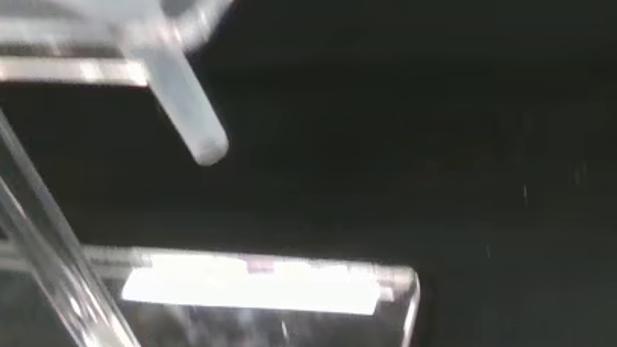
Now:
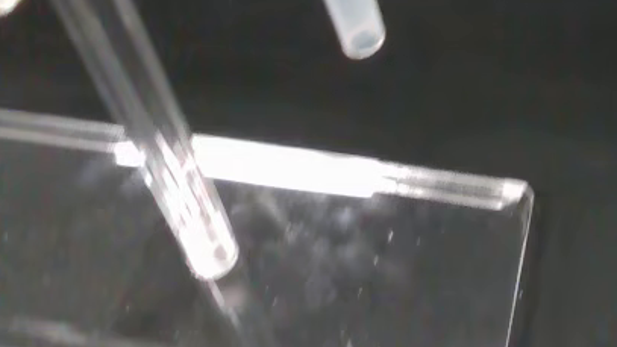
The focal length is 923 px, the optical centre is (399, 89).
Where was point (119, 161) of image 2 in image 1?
hidden
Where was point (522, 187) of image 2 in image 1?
[408, 272]
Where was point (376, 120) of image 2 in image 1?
[279, 220]
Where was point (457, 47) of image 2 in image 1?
[356, 147]
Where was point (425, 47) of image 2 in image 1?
[326, 149]
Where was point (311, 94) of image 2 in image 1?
[219, 200]
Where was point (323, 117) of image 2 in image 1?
[229, 220]
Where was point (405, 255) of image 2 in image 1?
[298, 346]
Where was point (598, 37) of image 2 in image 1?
[484, 130]
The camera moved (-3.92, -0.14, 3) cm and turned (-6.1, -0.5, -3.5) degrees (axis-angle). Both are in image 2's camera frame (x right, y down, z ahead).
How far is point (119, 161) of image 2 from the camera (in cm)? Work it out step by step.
Same point in image 1: hidden, so can't triangulate
Depth ≈ 34.5 cm
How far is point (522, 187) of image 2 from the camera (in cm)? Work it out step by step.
Same point in image 1: (408, 272)
Lens distortion: small
With the camera's turn undone = (408, 272) rotated by (6.1, 0.5, 3.5) degrees = (408, 172)
Parallax in x = 408 - 522 = -114 px
Pixels from centre = 408 - 399 = 9 px
Depth = (focal length * move right - pixels from centre * move ahead) / parallax = (923 * (-3.92) - 9 * 3) / (-114) = (-3618.16 - 27) / (-114) = -3645.16 / (-114) = 32.0 cm
